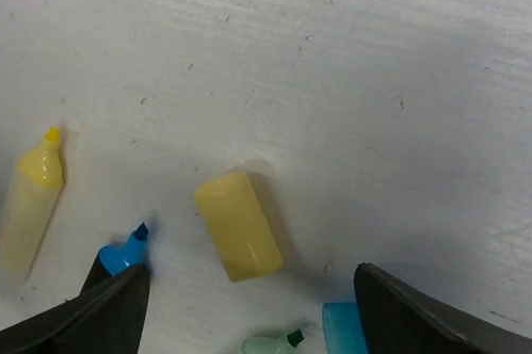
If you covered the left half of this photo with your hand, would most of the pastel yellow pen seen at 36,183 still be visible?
No
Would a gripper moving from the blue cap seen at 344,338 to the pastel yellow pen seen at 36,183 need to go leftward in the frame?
Yes
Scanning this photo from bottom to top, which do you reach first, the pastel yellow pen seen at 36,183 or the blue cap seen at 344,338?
The blue cap
